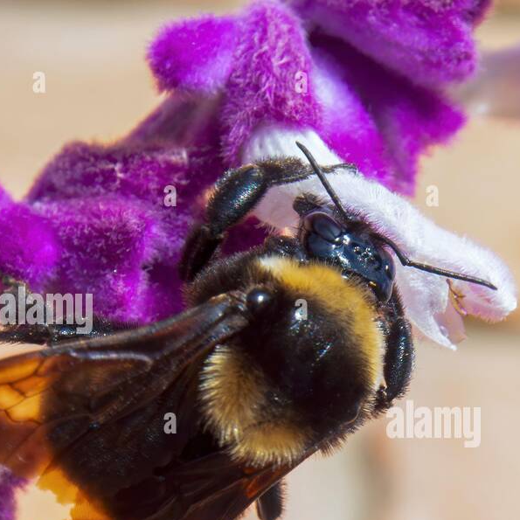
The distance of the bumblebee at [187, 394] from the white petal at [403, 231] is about 1.4 centimeters.
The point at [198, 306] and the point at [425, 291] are 1.2 centimeters apart.
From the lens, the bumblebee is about 9.7 centimeters away.
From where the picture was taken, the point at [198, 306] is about 9.5 centimeters away.
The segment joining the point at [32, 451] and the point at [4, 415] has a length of 0.3 centimeters.
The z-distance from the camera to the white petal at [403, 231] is 9.4 centimeters.
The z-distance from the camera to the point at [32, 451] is 9.1 centimeters.
